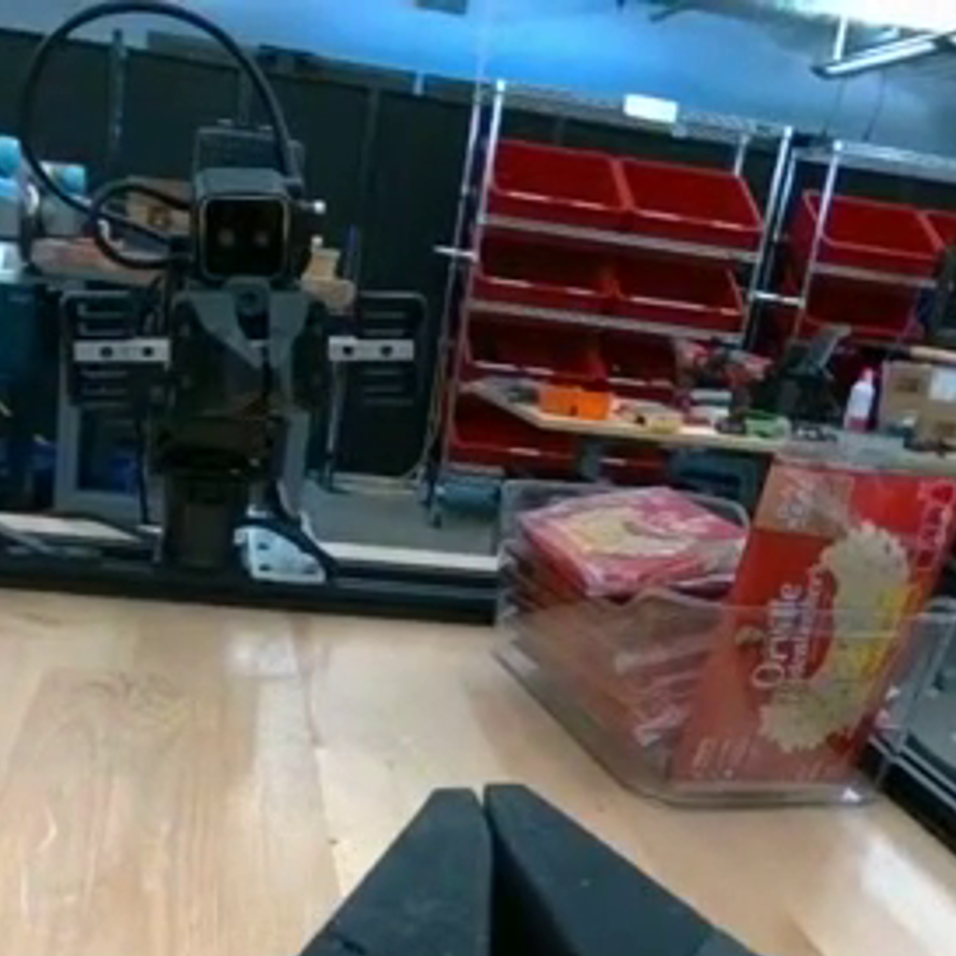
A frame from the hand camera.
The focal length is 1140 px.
* **the red packet located at (859, 527) size along longest axis:** 6.0 in
* **estimated depth of the red packet located at (859, 527):** 19.5 in
